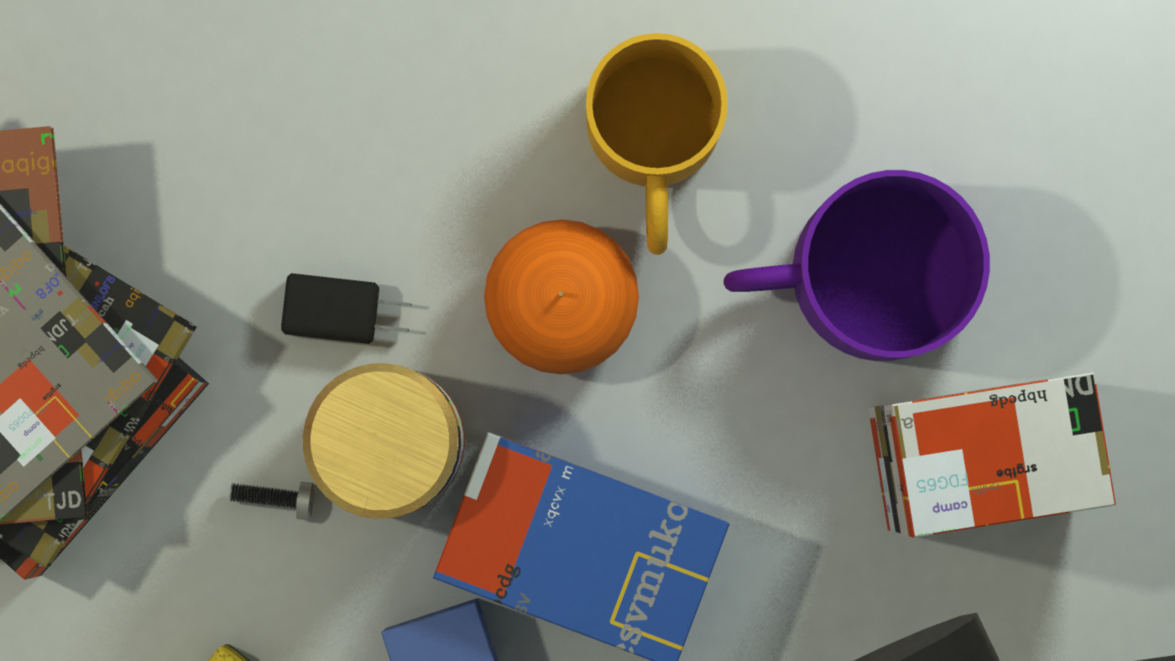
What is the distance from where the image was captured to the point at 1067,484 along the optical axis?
180.3cm

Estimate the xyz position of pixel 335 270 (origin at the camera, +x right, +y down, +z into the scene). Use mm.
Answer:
(-127, -30, 1961)

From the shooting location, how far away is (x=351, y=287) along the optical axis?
76.30 inches

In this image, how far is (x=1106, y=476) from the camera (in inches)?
70.99

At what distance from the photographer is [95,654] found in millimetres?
1956

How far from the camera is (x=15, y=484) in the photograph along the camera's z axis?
185.8cm

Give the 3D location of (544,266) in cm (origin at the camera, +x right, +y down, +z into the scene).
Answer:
(-2.1, -3.1, 189.3)

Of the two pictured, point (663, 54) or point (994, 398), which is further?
point (663, 54)

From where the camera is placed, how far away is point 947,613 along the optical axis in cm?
195.6

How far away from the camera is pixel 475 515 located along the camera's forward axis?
1889 mm

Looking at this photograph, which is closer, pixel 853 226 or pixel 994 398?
pixel 994 398

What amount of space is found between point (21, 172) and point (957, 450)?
0.468 m

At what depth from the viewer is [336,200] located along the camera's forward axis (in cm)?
196.2

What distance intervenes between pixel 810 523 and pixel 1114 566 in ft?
0.506

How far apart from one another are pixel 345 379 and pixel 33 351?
15.0 cm

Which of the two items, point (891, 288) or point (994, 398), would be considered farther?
point (891, 288)

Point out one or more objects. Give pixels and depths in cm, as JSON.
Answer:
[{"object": "mug", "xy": [655, 117], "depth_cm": 195.9}]

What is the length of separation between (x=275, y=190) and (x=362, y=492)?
0.634 ft
